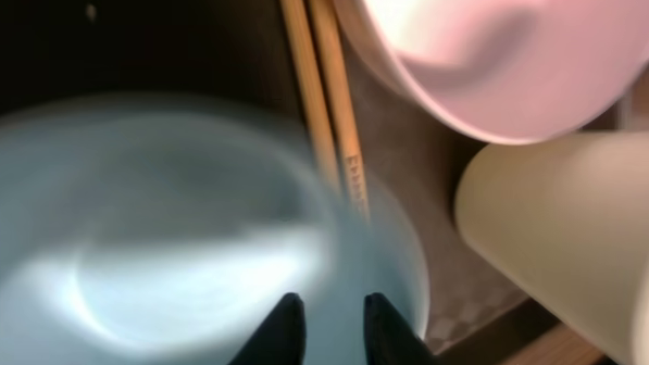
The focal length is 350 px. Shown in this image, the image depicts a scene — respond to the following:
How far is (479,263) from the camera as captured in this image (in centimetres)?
17.6

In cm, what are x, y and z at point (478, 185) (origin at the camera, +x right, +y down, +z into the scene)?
(6.4, 0.1, 14.4)

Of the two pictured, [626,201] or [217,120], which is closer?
[626,201]

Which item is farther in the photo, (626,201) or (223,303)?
(223,303)

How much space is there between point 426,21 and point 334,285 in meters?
0.113

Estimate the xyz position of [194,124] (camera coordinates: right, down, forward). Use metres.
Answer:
(-0.043, -0.019, 0.118)

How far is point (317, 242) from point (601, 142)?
0.104 m

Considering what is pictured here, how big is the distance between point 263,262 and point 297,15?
9.0 centimetres

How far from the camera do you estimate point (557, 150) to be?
12.0 cm

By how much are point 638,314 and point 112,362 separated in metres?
0.162

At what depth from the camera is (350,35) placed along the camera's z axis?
4.93 inches

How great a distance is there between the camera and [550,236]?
0.108 m

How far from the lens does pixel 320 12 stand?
122mm

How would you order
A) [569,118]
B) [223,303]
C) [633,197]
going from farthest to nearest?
1. [223,303]
2. [569,118]
3. [633,197]

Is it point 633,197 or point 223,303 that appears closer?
point 633,197

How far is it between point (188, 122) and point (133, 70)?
0.022 meters

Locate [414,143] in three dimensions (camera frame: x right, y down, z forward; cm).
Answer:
(3.8, -1.6, 14.8)

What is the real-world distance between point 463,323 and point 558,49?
0.135 metres

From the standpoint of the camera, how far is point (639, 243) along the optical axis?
0.275 ft

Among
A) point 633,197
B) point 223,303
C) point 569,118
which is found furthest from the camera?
point 223,303

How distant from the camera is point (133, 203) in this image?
0.386 ft

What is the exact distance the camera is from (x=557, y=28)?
133 millimetres

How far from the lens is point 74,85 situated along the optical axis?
0.105 m
